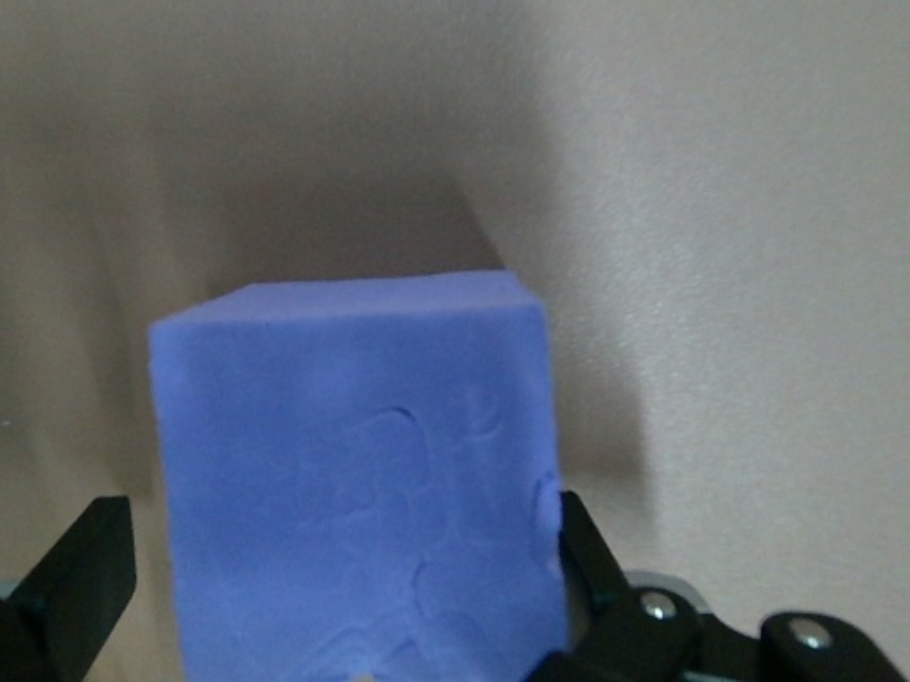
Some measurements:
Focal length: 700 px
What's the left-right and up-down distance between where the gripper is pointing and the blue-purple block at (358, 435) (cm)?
Right: 0.6 centimetres, then up: 3.9 centimetres.
